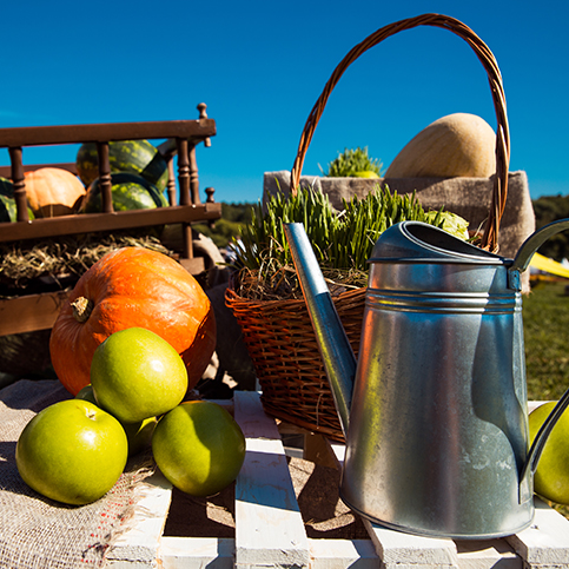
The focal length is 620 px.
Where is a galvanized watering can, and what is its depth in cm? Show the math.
Position in the image: (441, 381)
Opposite edges: (437, 229), (444, 536)
Size in pixels = sqrt((444 - 437)^2 + (536 - 229)^2) = 307 px
True size ≈ 22.9 cm
Distance = focal length * true size / size in pixels = 620 * 22.9 / 307 = 46.2 cm
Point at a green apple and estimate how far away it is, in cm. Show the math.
Position in the image: (72, 451)
Opposite edges: (15, 460), (126, 444)
Size in pixels = sqrt((126 - 15)^2 + (460 - 444)^2) = 112 px
True size ≈ 8.9 cm
Distance = focal length * true size / size in pixels = 620 * 8.9 / 112 = 49.3 cm
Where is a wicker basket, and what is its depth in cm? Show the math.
Position in the image: (292, 322)
Opposite edges: (268, 410), (469, 28)
Size in pixels = sqrt((469 - 268)^2 + (410 - 28)^2) = 432 px
True size ≈ 44.9 cm
Distance = focal length * true size / size in pixels = 620 * 44.9 / 432 = 64.4 cm
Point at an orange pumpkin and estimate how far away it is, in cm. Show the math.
Position in the image: (132, 308)
Opposite edges: (52, 329), (207, 298)
Size in pixels = sqrt((207 - 52)^2 + (329 - 298)^2) = 158 px
True size ≈ 19.1 cm
Distance = focal length * true size / size in pixels = 620 * 19.1 / 158 = 74.9 cm
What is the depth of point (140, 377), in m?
0.54
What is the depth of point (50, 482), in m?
0.48
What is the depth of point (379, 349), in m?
0.48
